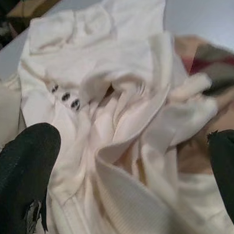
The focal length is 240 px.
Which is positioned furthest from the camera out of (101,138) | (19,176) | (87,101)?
(87,101)

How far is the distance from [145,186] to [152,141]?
26 millimetres

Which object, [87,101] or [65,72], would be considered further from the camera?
[65,72]

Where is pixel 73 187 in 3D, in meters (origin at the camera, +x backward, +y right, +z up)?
(-0.123, -0.022, -0.036)

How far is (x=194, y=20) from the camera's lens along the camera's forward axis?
1.016 feet

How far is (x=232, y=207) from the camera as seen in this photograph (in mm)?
83

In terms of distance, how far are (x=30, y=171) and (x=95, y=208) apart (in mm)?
59

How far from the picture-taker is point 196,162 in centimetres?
15.2

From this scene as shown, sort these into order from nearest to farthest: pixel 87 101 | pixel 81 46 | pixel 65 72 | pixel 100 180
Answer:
pixel 100 180, pixel 87 101, pixel 65 72, pixel 81 46

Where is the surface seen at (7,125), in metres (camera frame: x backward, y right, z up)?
(-0.216, -0.099, -0.008)

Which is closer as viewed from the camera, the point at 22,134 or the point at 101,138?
the point at 22,134

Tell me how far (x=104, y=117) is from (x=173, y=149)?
0.177ft

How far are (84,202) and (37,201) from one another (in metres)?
0.048

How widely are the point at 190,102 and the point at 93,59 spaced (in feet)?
0.398

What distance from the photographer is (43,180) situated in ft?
0.266

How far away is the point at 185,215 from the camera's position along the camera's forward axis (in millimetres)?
119

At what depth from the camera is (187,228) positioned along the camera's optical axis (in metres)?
0.117

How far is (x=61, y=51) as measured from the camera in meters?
0.327

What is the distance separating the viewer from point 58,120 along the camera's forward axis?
0.652 ft

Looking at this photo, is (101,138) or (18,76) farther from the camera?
(18,76)

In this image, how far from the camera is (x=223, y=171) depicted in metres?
0.088

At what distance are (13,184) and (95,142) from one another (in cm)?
9.1

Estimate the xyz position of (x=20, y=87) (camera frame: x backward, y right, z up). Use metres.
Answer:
(-0.306, -0.124, 0.037)
